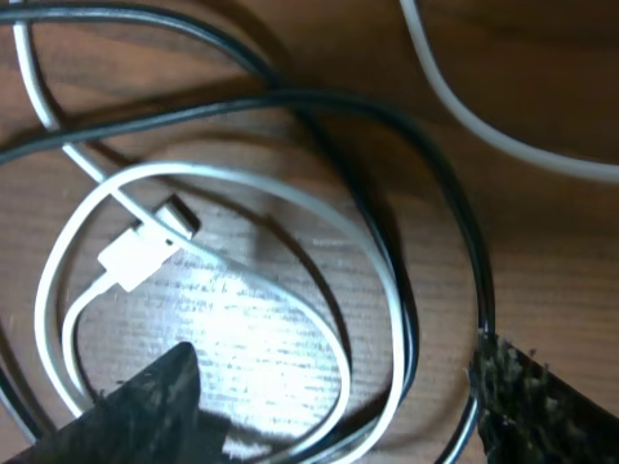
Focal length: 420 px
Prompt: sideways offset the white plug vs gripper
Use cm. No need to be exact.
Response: For the white plug: 6 cm to the left.

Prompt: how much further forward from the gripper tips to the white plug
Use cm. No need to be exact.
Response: The white plug: 4 cm.

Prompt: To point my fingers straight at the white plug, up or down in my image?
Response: Nudge it up.

